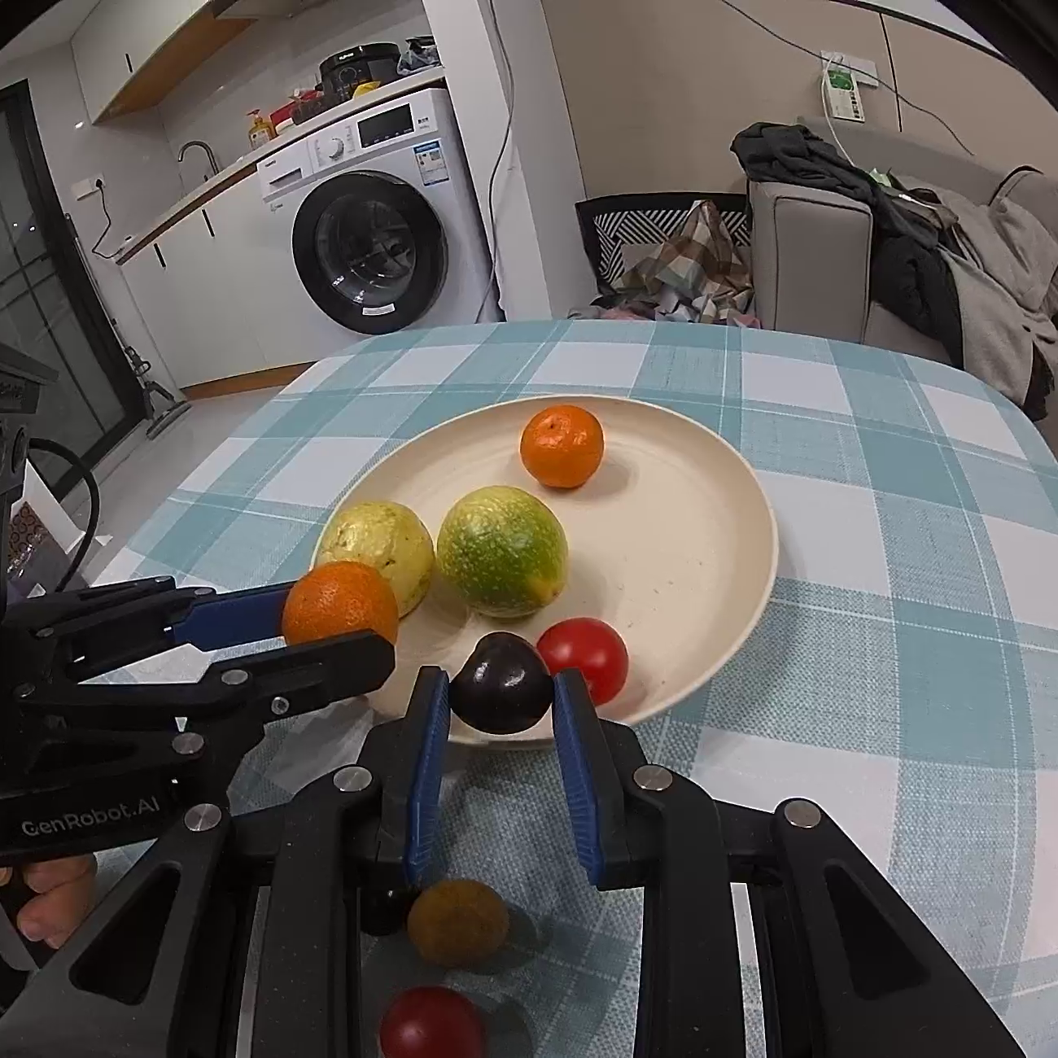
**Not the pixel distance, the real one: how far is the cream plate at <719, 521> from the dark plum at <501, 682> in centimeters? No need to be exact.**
14 centimeters

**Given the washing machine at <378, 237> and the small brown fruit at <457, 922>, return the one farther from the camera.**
The washing machine

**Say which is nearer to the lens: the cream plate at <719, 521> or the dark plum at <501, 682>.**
The dark plum

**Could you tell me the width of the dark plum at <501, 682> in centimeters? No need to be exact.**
2 centimeters

